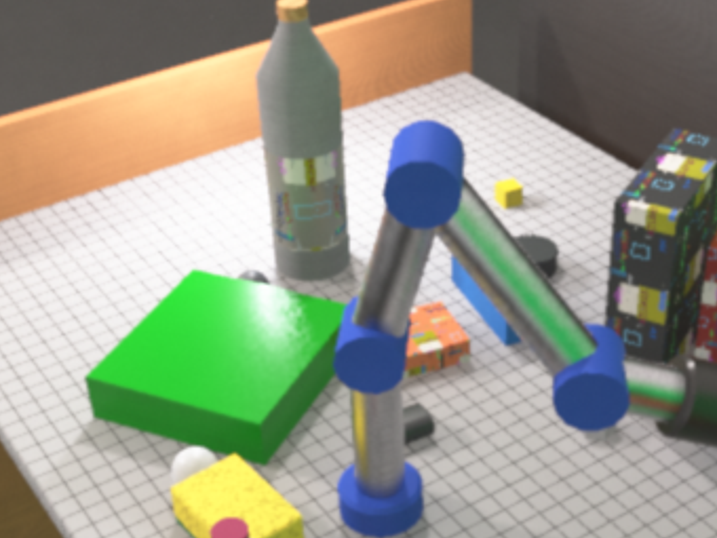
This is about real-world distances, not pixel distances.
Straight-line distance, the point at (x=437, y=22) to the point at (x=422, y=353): 2 feet.
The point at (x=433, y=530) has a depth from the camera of 4 feet.
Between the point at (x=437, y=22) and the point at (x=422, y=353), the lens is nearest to the point at (x=422, y=353).
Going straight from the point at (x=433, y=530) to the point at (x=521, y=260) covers 1 foot.
